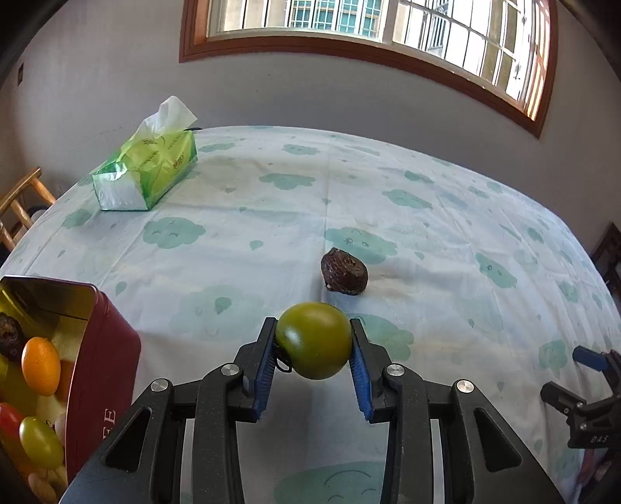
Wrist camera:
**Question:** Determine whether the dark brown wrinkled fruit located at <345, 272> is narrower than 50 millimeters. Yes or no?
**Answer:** yes

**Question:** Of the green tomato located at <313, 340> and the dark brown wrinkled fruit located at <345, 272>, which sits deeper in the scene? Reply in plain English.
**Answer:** Out of the green tomato located at <313, 340> and the dark brown wrinkled fruit located at <345, 272>, the one further from the camera is the dark brown wrinkled fruit.

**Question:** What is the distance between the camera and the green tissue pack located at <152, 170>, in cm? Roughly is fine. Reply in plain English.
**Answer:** From the viewpoint of this photo, the green tissue pack located at <152, 170> is 20 centimeters away.

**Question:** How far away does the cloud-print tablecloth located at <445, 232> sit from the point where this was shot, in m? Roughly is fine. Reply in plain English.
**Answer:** The cloud-print tablecloth located at <445, 232> has a depth from the camera of 0.24 meters.

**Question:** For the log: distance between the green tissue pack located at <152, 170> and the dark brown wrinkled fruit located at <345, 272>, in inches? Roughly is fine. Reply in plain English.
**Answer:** The dark brown wrinkled fruit located at <345, 272> lies at a distance from the green tissue pack located at <152, 170> of about 9 inches.

